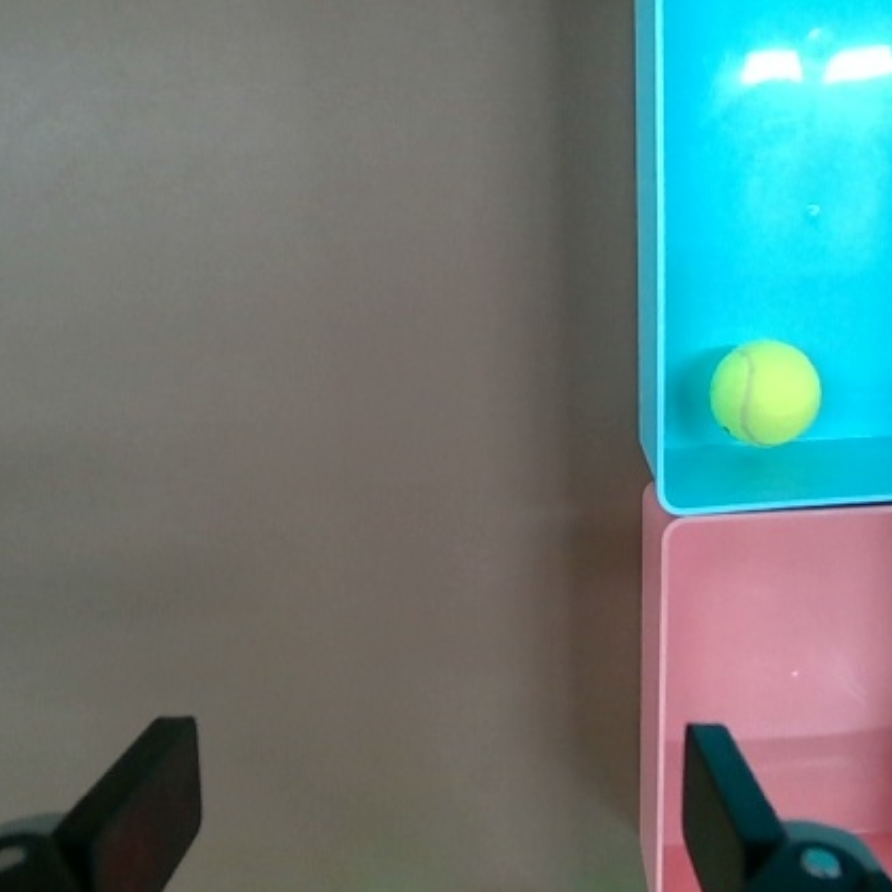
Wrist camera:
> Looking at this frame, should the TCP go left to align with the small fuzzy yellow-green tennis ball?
nope
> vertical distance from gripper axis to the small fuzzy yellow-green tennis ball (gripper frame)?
About 2.1 in up.
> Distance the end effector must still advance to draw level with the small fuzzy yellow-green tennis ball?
Close to 13.1 in.
